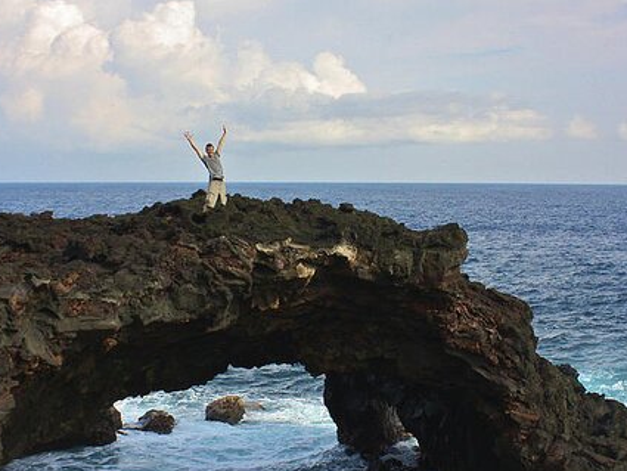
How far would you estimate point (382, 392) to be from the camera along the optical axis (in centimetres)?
2552

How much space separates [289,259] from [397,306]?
296 cm

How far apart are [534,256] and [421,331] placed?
59748 millimetres

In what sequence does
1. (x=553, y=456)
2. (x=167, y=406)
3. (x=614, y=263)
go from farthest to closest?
(x=614, y=263), (x=167, y=406), (x=553, y=456)

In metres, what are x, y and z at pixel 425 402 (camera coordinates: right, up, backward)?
(3.02, -4.49, -23.53)

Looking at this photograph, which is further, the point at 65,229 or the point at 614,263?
the point at 614,263

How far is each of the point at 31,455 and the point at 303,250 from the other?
1357 centimetres

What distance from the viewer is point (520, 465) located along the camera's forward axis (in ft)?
61.2

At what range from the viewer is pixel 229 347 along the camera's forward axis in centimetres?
2089

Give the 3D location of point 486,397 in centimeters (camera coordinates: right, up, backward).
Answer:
(377, -355, -1910)

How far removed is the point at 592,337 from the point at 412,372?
87.6 feet

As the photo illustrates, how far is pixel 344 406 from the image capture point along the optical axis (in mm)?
26815

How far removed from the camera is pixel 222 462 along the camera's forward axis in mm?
26586

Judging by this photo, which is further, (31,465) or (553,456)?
(31,465)

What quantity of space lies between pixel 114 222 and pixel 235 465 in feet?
32.7

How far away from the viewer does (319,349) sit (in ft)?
67.6

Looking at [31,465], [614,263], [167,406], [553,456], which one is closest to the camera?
[553,456]

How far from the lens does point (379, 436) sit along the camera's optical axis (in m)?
26.6

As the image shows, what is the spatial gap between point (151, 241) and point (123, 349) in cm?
243

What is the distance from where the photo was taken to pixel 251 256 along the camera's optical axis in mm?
17581

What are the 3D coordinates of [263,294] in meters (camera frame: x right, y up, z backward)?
(-1.06, -1.25, -18.36)

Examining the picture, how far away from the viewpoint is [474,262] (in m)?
70.6

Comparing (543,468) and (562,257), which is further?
(562,257)
